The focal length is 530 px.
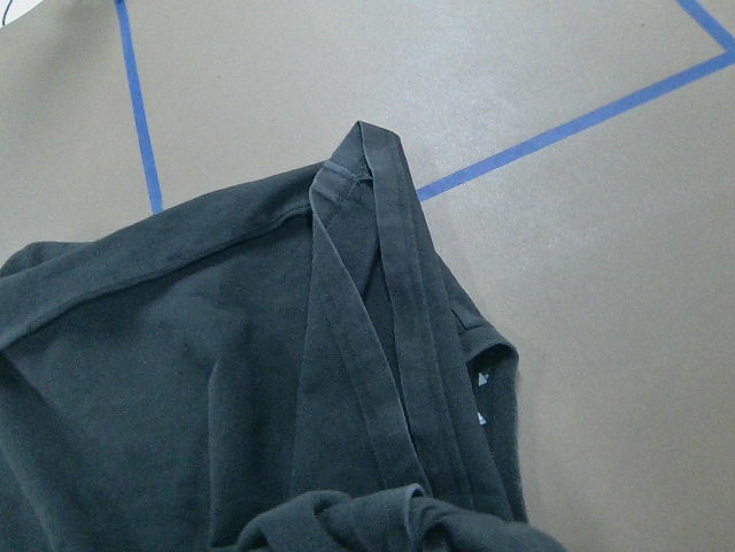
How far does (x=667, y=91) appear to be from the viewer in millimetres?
342

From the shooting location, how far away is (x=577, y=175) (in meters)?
0.332

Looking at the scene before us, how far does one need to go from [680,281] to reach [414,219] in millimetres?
150

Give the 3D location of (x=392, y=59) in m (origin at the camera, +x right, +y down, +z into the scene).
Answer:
(0.018, -0.167, 0.413)

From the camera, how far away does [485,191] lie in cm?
34.2

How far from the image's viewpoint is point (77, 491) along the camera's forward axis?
31.1cm

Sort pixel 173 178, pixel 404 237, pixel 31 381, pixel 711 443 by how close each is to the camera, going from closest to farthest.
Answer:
1. pixel 711 443
2. pixel 404 237
3. pixel 31 381
4. pixel 173 178

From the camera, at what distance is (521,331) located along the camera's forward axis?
29.9 cm

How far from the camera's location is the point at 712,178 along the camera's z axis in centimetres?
31.0

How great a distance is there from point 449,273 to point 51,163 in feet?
1.189

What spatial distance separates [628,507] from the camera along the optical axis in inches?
9.90

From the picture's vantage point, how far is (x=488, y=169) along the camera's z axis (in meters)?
0.351

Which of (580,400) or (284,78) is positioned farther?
(284,78)

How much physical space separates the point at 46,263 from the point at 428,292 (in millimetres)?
275

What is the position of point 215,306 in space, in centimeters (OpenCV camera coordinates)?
(-9.7, 2.0, 33.5)

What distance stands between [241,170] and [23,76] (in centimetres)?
29.7

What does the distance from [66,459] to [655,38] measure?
1.540 ft

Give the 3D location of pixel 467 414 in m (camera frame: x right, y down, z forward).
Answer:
(0.051, 0.073, 0.276)

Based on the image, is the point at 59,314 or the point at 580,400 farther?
the point at 59,314

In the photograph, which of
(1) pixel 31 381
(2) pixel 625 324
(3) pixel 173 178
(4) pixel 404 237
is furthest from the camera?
(3) pixel 173 178

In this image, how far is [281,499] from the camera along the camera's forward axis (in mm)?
284

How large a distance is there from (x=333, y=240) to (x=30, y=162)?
0.312 metres

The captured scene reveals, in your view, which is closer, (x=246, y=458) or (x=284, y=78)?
(x=246, y=458)
